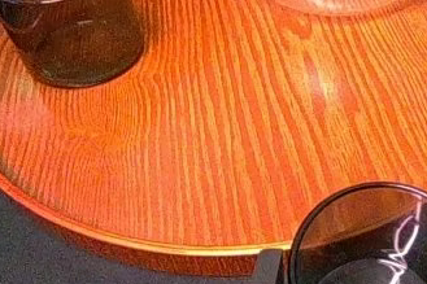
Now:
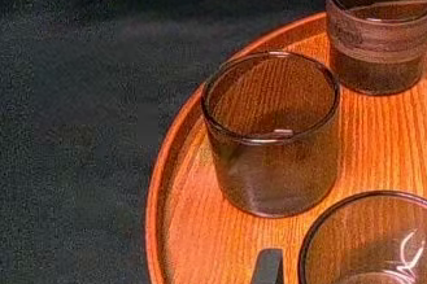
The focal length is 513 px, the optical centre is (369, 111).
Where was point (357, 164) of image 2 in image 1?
[163, 35]
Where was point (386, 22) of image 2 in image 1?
out of view
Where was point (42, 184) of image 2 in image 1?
out of view
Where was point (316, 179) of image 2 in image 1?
[118, 43]
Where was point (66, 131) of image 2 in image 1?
out of view
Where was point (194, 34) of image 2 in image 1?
out of view
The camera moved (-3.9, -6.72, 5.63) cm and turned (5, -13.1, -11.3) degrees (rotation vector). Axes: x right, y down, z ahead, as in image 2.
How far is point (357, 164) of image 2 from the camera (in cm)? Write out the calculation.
Same point in image 1: (163, 35)
Lens distortion: small
Without the rotation = (163, 35) rotated by (-5, 13.1, 11.3) degrees = (304, 58)
Shift in y = 58 - 164 = -106 px
Pixels from centre = 58 - 111 = -53 px
Depth = (focal length * move down - pixels from centre * move ahead) / shift = (513 * (-6.72) - (-53) * 5.63) / (-106) = (-3447.36 - (-298.39)) / (-106) = -3148.97 / (-106) = 29.7 cm
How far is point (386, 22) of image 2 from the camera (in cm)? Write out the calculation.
Same point in image 1: out of view, so can't triangulate
Depth by eye ≈ 30.4 cm
